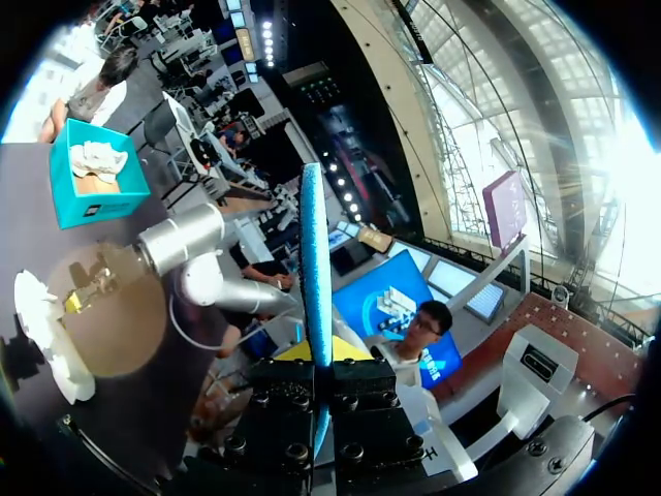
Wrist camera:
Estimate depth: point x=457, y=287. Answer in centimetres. 289.6 centimetres
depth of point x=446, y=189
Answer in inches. 220.5 inches
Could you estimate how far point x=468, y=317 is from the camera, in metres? 2.265 metres
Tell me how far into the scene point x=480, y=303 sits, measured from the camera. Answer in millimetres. 2259 millimetres
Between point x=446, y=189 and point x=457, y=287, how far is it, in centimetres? 392.8 centimetres
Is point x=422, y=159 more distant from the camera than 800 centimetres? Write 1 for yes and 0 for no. 0
